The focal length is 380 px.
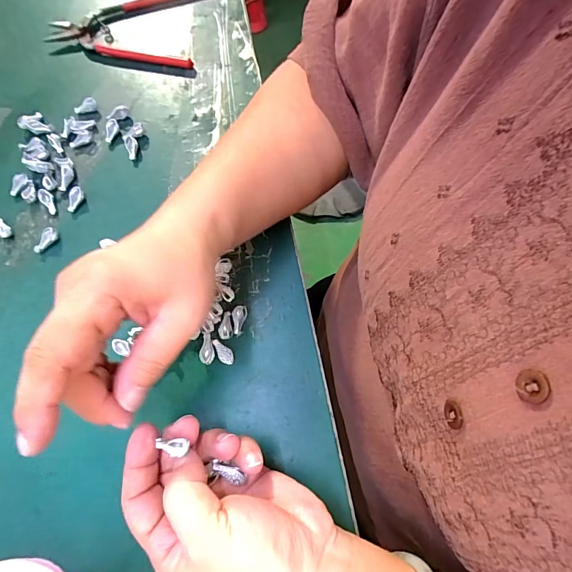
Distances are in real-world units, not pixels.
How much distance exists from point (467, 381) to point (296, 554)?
0.109m

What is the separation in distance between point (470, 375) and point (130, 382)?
0.525 feet

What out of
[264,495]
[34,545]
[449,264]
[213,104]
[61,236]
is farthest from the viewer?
[213,104]

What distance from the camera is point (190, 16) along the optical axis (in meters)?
0.409

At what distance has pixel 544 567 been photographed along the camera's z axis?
0.137m

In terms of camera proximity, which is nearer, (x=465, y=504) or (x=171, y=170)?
(x=465, y=504)

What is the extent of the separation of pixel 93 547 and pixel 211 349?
5.64 inches

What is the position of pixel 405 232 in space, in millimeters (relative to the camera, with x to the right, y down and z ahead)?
(63, -27, 200)

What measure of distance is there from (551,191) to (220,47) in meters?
0.351

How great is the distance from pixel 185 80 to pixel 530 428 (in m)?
0.384

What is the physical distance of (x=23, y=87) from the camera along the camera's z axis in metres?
0.370

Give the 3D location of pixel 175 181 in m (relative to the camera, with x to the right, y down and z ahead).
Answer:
(-0.095, -0.089, 0.332)

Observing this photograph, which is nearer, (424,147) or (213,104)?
(424,147)

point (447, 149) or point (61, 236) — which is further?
point (61, 236)

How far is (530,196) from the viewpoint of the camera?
6.02 inches

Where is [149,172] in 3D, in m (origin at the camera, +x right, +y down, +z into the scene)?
(-0.118, -0.098, 0.335)

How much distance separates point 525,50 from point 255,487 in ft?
0.787

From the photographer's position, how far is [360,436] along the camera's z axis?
0.292 meters

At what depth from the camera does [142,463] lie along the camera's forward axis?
0.199 metres

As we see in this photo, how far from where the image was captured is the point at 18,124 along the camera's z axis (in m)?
0.352

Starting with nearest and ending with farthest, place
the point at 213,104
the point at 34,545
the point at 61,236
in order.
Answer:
the point at 34,545, the point at 61,236, the point at 213,104

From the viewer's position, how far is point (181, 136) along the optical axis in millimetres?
347

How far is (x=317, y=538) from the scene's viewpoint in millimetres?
178
